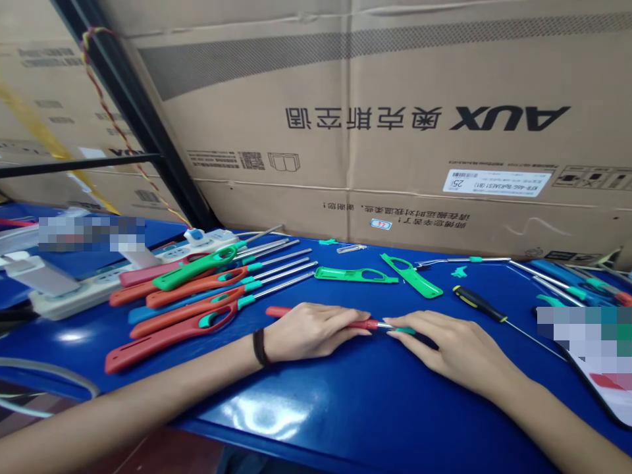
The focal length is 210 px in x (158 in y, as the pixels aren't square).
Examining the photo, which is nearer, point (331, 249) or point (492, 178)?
point (492, 178)

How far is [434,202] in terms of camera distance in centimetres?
34.9

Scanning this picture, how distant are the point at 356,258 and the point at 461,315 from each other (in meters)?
0.222

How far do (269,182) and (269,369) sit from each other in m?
0.402

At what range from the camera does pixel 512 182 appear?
0.279 meters

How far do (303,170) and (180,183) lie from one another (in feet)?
0.971

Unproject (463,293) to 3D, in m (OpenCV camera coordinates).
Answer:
(0.236, 0.120, 0.298)

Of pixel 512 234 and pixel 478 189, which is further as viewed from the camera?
pixel 512 234

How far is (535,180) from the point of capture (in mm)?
265

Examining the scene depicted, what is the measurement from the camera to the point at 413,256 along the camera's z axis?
1.393 ft

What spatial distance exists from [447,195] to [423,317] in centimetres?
26.8

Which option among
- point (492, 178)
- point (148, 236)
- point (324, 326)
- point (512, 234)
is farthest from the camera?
point (148, 236)

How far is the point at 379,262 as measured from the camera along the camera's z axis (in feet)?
1.329

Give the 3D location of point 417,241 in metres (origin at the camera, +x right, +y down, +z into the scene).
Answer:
(0.226, 0.014, 0.431)

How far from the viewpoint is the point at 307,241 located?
1.689ft

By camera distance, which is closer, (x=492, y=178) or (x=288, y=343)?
(x=288, y=343)

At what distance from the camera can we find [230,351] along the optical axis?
24.7 centimetres

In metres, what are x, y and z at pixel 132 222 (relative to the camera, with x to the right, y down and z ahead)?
(-0.420, -0.044, 0.597)

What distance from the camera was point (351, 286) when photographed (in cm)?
36.0

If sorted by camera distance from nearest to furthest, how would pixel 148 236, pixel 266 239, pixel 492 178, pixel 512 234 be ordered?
pixel 492 178 → pixel 512 234 → pixel 266 239 → pixel 148 236

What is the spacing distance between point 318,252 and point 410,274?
0.202 m

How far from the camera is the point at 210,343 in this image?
0.300m

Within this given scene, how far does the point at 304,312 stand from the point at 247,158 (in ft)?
1.254
